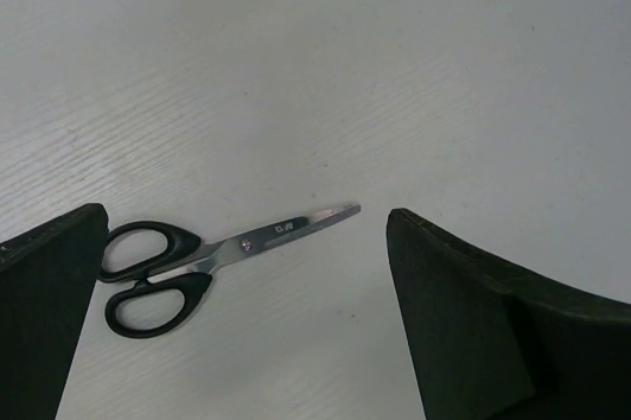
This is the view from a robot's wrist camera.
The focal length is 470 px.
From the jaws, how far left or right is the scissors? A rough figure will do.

For the scissors: 38 mm left.

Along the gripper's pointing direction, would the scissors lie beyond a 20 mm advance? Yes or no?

Yes

